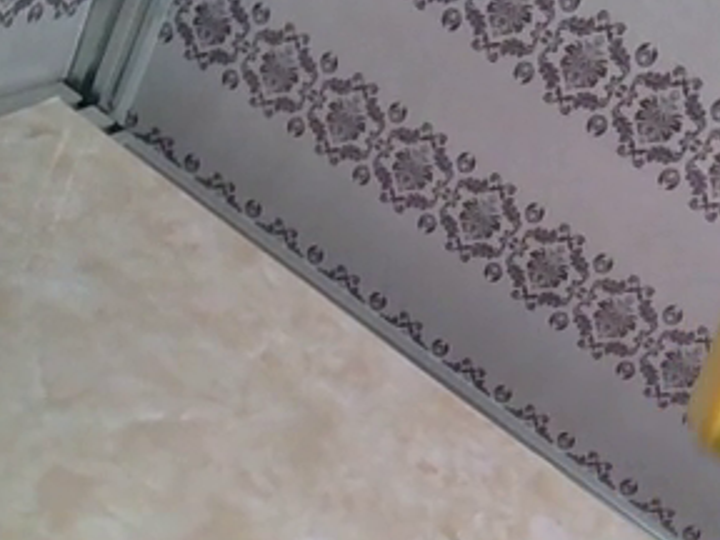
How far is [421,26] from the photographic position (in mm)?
672

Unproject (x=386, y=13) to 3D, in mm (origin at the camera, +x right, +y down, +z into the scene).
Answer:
(19, -172, 679)

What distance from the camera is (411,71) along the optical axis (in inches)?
26.99

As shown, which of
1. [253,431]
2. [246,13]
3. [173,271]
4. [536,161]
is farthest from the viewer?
[246,13]

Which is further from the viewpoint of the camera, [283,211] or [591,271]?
[283,211]

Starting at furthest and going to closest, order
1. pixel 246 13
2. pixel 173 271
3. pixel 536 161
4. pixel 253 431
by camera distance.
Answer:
pixel 246 13 > pixel 536 161 > pixel 173 271 > pixel 253 431

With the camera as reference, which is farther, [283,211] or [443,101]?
[283,211]

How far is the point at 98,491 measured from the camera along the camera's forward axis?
46.7 cm

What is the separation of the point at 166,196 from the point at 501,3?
0.831 feet

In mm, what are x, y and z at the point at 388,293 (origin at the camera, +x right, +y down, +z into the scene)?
(23, 19, 756)

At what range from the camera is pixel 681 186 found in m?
0.631

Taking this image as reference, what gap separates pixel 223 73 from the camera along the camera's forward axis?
0.750 metres

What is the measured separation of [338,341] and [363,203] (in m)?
0.138

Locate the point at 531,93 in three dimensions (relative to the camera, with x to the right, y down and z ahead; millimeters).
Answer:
(114, -117, 654)

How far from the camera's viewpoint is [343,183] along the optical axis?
0.738m

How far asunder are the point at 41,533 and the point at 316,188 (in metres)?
0.373

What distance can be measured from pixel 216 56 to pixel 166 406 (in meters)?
0.315

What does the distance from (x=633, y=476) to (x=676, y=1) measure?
0.344m

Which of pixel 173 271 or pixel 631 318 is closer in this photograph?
pixel 173 271

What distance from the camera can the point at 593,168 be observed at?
65.3 cm

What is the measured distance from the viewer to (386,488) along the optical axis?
553mm

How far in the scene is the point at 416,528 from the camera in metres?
0.540

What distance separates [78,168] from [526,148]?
0.291 m
